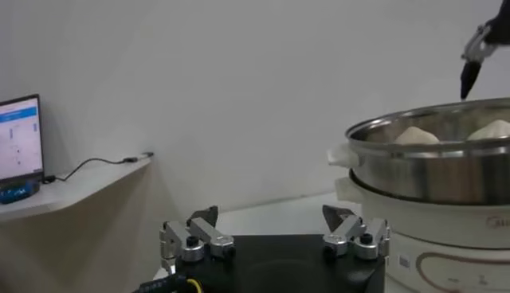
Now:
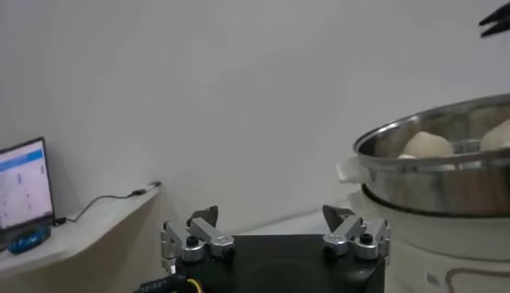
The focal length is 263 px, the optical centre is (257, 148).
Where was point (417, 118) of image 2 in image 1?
[409, 114]
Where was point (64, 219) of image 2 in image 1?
[54, 177]
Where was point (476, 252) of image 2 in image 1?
[447, 238]
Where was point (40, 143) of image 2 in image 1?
[34, 101]
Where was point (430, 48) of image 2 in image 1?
[433, 49]
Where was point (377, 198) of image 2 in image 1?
[362, 183]
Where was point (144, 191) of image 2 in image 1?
[136, 159]
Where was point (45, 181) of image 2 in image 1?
[36, 139]
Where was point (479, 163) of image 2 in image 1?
[461, 152]
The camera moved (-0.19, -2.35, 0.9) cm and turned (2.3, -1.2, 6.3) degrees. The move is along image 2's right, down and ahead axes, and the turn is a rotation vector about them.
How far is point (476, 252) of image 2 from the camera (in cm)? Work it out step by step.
In image 1: (447, 238)
Lens distortion: small
With the camera's turn undone = (447, 238) rotated by (-2.3, 1.2, -6.3) degrees = (468, 229)
Shift in y = 229 - 252 = -23 px
Pixels from centre = 229 - 148 = 81 px
Depth = (focal length * move down - pixels from centre * move ahead) / shift = (263 * (-2.35) - 81 * 0.9) / (-23) = (-618.05 - 72.9) / (-23) = -690.95 / (-23) = 30.0 cm
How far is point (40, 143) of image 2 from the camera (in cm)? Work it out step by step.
In image 1: (34, 101)
Lens distortion: small
With the camera's turn undone = (34, 101) rotated by (-2.3, 1.2, -6.3) degrees = (41, 136)
Shift in y = 136 - 143 = -7 px, too small to triangulate
Estimated depth ~ 73.7 cm
